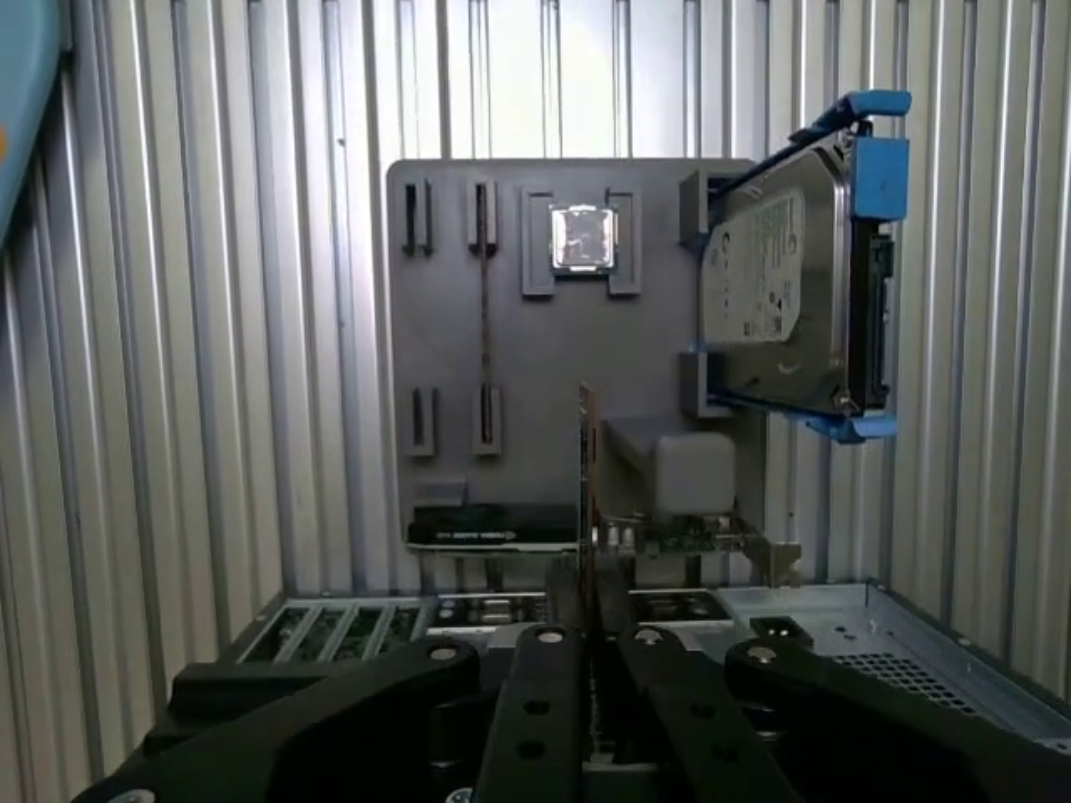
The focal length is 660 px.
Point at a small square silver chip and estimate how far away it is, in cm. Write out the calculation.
Pixel: (581, 226)
Opposite edges: (584, 204), (584, 271)
Size in pixels = 271 − 204 = 67 px
Physical size ≈ 3.5 cm
Depth = focal length × physical size ÷ size in pixels = 660 × 3.5 ÷ 67 = 34.5 cm
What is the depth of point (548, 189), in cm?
34.7
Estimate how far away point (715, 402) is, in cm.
34.2
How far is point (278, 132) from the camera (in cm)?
35.5
